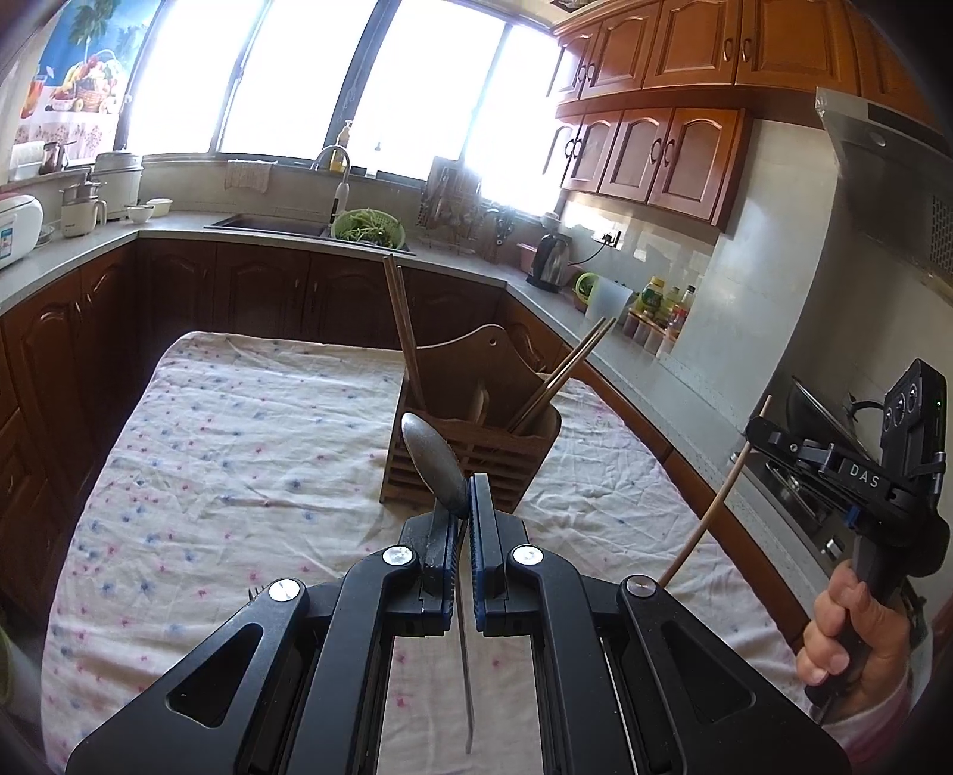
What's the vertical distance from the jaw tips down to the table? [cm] The tips are 19.0 centimetres up.
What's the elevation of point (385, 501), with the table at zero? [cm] It's 0.0 centimetres up.
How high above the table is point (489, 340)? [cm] Its height is 16.3 centimetres.
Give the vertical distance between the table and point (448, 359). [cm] Its height is 13.7 centimetres.
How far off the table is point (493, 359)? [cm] It's 14.7 centimetres up.
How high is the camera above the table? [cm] The camera is at 28.2 centimetres.
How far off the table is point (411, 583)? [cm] Its height is 20.8 centimetres.
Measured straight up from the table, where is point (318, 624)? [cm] Its height is 20.4 centimetres.
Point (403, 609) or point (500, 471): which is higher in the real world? Point (403, 609) is higher.
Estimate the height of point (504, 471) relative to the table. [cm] It's 6.8 centimetres up.
